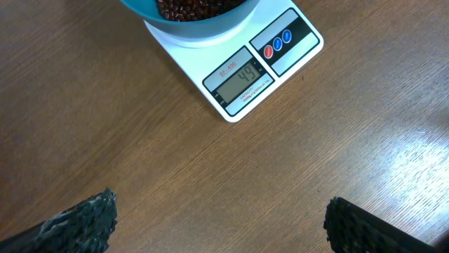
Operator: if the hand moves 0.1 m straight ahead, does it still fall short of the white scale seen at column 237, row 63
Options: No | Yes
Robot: Yes
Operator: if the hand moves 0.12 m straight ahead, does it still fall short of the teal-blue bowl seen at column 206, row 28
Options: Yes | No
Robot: Yes
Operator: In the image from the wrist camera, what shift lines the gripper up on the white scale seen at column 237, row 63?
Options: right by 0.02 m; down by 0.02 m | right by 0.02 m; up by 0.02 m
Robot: right by 0.02 m; up by 0.02 m
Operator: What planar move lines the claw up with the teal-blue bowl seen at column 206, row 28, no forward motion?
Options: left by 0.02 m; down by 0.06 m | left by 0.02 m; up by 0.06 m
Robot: left by 0.02 m; up by 0.06 m
